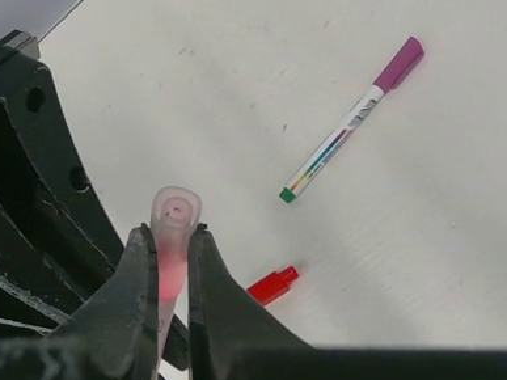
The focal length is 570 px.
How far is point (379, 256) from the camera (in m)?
0.346
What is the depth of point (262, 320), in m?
0.086
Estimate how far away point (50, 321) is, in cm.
19.2
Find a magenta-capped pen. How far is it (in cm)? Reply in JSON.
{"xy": [404, 62], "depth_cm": 37.8}
